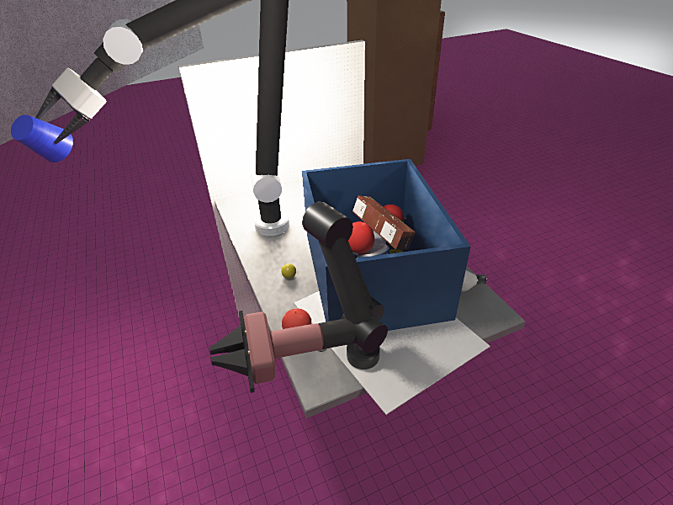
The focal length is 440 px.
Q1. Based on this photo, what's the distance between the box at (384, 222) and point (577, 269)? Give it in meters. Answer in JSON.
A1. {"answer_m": 1.54}

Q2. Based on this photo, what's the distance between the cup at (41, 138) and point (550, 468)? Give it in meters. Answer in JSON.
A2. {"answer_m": 1.71}

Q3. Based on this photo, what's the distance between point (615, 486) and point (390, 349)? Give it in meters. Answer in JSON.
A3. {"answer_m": 0.98}

